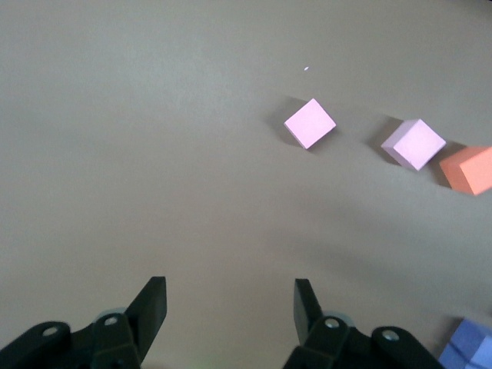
For alignment with the pink block at pixel 310,123, how should the TCP move sideways and vertically in the tool frame in centimeters? Use a full sentence.
To point right at the pink block at pixel 310,123, I need to shift 11.3 cm to the right and 14.0 cm up.

How far is the pink block at pixel 310,123 from where the picture was taken in centimeters? Use a full sentence.
The range from the camera to the pink block at pixel 310,123 is 50.1 cm.

